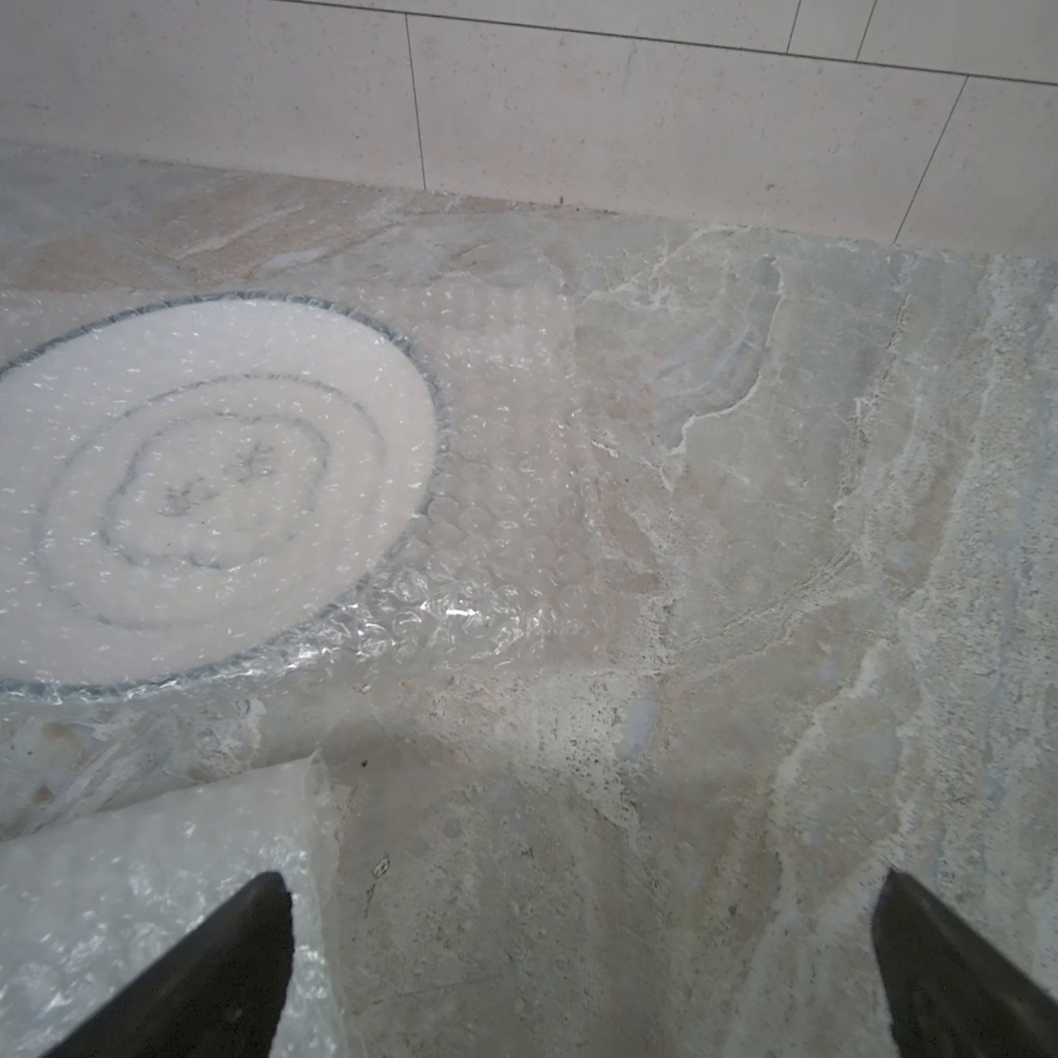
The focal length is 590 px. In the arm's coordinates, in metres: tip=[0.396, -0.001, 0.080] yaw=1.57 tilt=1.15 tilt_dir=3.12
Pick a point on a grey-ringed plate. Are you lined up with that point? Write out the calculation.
Grey-ringed plate: at (155, 495)
Spot straight below the gripper: (570, 945)
Error right in the picture ≈ -0.154 m
Error up in the picture ≈ 0.126 m
Picture right, in the arm's axes = (cos(yaw), sin(yaw)) = (cos(1.57), sin(1.57)) = (0.001, 1.000)
Picture up, in the arm's axes = (-sin(yaw), cos(yaw)) = (-1.000, 0.001)
Move = error right * picture right + error up * picture up = -0.154 * (0.001, 1.000) + 0.126 * (-1.000, 0.001) = (-0.126, -0.154) m
Target = tip + move = (0.396, -0.001) + (-0.126, -0.154) = (0.270, -0.155) m
Length of the move = sqrt((-0.126)^2 + (-0.154)^2) = 0.199 m
Lined up (within 0.02 m)? 0.199 >= 0.02, so no
